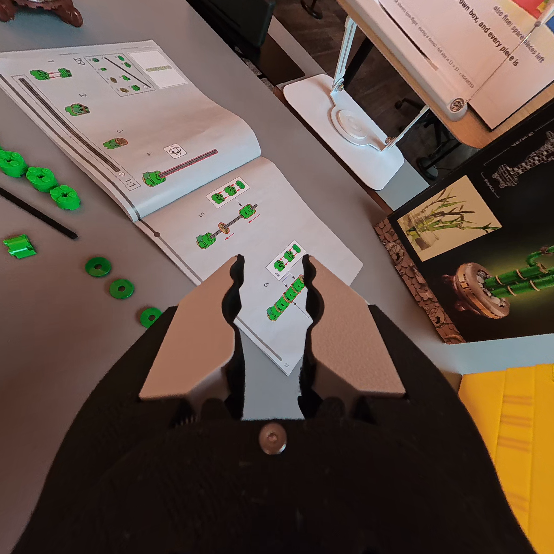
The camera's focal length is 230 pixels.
Checking the grey table at (x=60, y=314) against the open instruction booklet at (x=185, y=125), the farther from the camera turns out to be the open instruction booklet.
The black axle at (x=39, y=214) appears at a camera distance of 175 millimetres.
The z-distance from the camera to pixel (x=225, y=63) is 334 millimetres.
